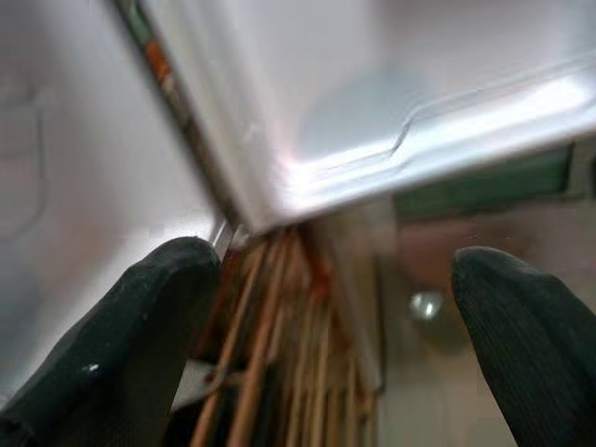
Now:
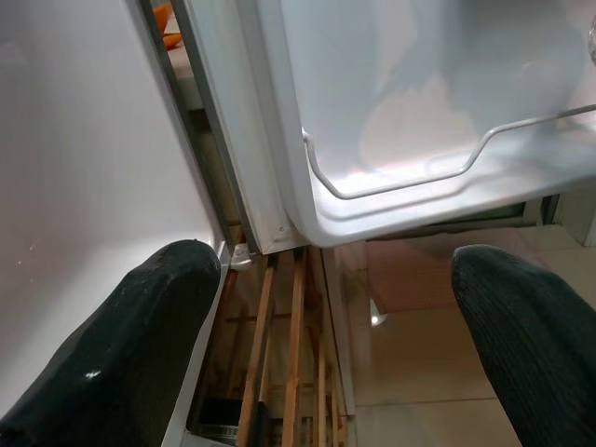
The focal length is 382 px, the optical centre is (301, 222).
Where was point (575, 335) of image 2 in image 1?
on the gripper
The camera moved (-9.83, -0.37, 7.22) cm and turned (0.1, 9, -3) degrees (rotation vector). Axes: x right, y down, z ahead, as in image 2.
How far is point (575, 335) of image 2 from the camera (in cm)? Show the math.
Same point in image 1: it moves with the camera, so can't triangulate
Depth by eye ≈ 6.0 cm
